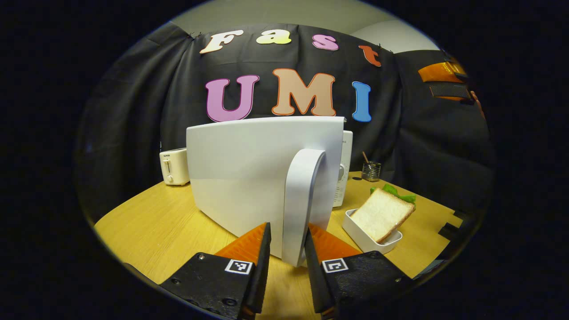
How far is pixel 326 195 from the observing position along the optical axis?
131mm

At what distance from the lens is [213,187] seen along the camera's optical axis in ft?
0.70

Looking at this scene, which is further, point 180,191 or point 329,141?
point 180,191

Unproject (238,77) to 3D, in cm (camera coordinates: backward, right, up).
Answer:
(-60.1, -24.4, 51.9)

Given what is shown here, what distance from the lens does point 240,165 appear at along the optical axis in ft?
0.54

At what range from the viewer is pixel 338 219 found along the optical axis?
322mm

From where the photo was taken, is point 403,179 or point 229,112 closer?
point 229,112

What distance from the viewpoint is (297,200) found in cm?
10.6

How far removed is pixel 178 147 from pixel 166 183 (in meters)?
0.32

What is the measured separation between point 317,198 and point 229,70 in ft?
2.77

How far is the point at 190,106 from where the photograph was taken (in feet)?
2.04

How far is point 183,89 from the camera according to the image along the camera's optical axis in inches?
22.97

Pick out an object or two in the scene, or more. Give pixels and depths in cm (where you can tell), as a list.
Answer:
- white toaster [174,165]: 44.8 cm
- small white tray [362,238]: 19.5 cm
- table [155,222]

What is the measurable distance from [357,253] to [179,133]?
91.1 centimetres

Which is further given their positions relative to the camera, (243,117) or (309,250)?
(243,117)

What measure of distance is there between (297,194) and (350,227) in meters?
0.23

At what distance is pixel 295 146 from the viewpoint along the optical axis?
12.7 centimetres

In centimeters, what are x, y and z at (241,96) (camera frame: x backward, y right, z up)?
(-62.8, -21.6, 38.1)
